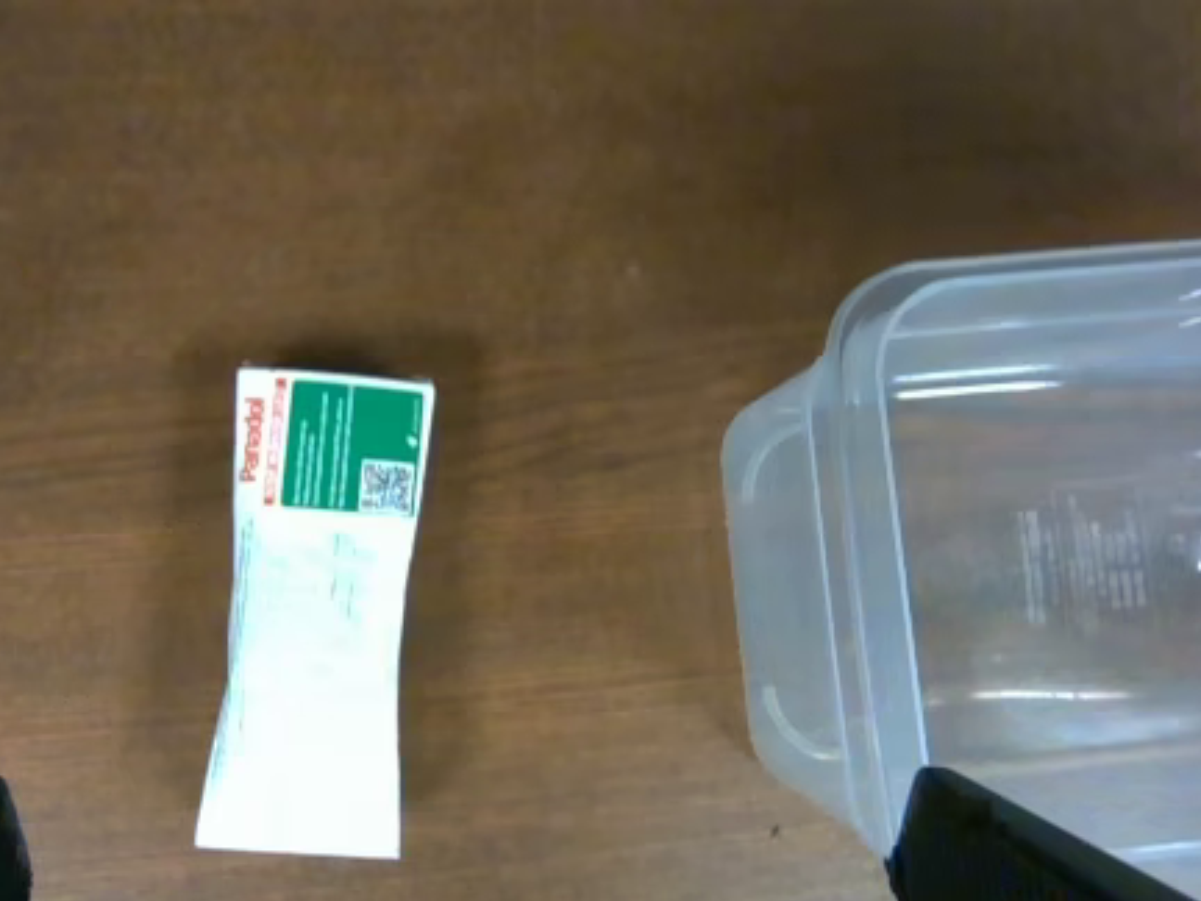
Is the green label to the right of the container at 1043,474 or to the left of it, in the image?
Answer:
Left
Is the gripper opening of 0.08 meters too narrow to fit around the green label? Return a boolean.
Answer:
False
